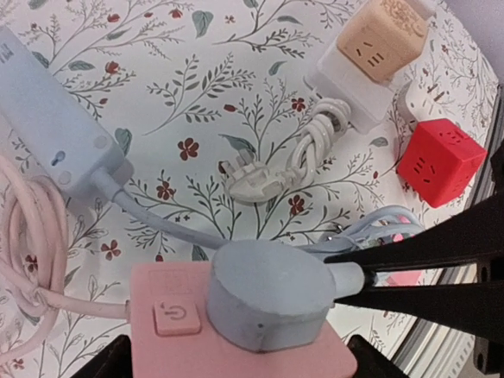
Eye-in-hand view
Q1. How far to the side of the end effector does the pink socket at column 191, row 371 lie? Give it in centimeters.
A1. 1.2 cm to the left.

